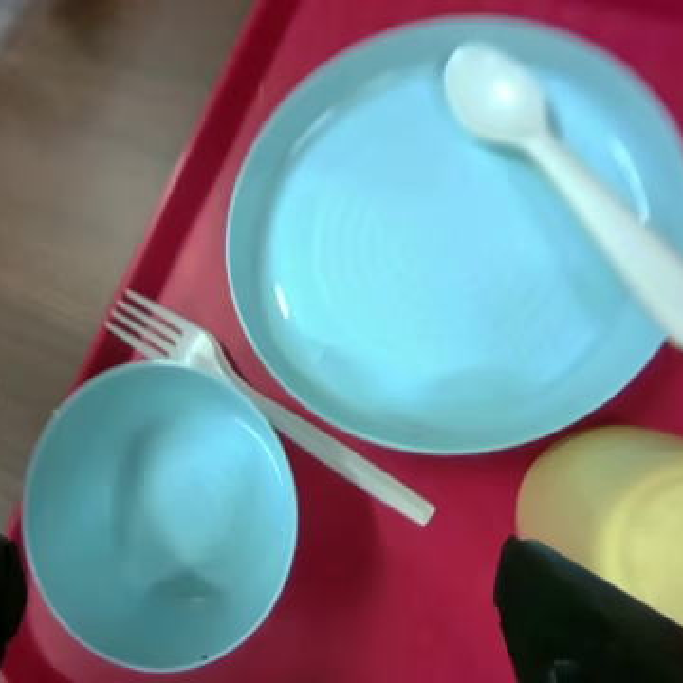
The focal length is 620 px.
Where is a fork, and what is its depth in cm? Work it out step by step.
Pixel: (158, 332)
Edge pixels: (116, 306), (403, 484)
Apparent span = √((403 − 116)² + (484 − 306)²) = 338 px
Real span ≈ 15.9 cm
Depth = focal length × real span / apparent span = 620 × 15.9 / 338 = 29.2 cm
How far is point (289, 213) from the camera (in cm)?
29.0
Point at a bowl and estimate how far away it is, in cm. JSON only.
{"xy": [162, 513], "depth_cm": 28.9}
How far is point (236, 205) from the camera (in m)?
0.28
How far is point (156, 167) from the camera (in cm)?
32.5
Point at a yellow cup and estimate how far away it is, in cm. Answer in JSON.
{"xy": [668, 513], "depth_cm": 16.1}
